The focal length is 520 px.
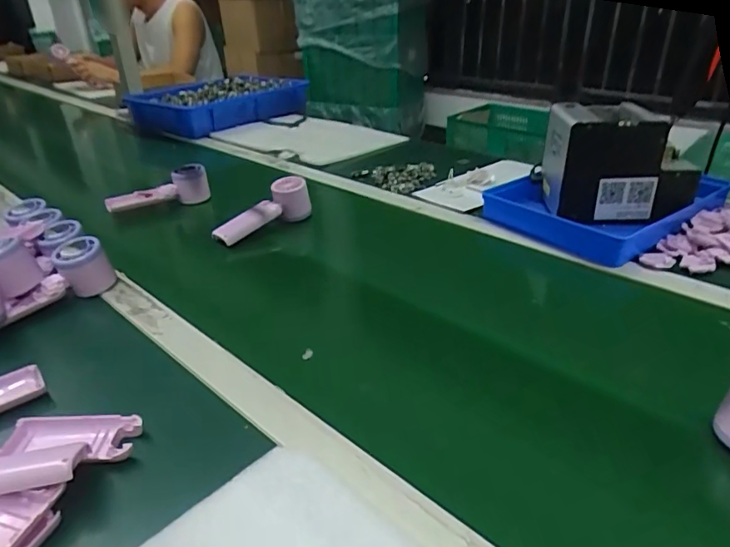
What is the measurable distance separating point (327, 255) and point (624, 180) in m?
0.465

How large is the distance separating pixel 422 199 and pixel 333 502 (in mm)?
603

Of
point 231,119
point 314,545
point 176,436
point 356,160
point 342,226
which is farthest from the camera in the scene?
point 231,119

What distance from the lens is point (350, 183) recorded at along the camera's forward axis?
946mm

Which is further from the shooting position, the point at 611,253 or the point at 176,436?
the point at 611,253

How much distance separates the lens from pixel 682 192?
714mm

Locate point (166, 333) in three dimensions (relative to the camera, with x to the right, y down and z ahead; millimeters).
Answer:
(-214, 65, 561)

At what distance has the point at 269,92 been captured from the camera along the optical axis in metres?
1.472

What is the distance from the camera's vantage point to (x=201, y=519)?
351mm

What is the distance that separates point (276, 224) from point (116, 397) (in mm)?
390

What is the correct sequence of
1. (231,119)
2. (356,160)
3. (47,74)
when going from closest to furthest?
(356,160) < (231,119) < (47,74)

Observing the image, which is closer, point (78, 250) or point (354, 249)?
point (78, 250)

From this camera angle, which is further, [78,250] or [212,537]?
[78,250]

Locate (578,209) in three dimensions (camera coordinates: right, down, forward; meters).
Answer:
(0.307, -0.092, 0.745)

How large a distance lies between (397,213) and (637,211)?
34.6cm

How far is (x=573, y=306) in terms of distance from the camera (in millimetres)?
716

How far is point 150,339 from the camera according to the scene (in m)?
0.554

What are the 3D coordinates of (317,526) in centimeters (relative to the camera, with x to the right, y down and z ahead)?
(-3.1, 16.7, 34.3)

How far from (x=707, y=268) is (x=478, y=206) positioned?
0.320m

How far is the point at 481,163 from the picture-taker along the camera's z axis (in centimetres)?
98.2

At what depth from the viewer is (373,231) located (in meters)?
0.873

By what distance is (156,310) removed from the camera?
607 mm

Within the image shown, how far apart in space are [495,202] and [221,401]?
0.509 m
